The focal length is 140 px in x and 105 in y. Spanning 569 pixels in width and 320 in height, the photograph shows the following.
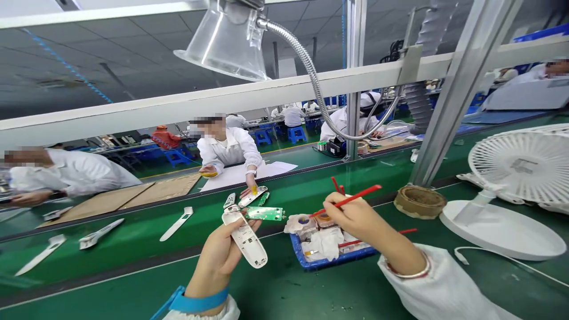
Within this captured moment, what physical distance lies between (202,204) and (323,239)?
0.559 metres

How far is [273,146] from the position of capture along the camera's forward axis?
4844mm

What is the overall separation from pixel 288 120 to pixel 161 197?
3.576 m

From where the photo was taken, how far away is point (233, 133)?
938 mm

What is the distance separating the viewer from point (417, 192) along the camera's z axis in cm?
43.3

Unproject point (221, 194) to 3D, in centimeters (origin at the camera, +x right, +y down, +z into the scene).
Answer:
(-31.7, 23.7, 69.0)

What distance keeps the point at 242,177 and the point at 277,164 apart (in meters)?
0.245

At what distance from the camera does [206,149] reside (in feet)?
3.042

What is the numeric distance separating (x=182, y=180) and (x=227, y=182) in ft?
1.253

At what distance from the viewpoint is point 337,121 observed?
1.220 meters

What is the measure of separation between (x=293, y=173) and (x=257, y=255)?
0.551 metres

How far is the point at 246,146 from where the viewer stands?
891 mm

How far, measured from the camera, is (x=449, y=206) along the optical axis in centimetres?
38.5

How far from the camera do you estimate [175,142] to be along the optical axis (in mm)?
3435

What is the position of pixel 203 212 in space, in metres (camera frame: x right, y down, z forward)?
(-0.346, 0.299, 0.584)

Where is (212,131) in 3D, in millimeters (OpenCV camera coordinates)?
(-439, -224, 838)

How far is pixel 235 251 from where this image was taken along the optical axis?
0.789 ft
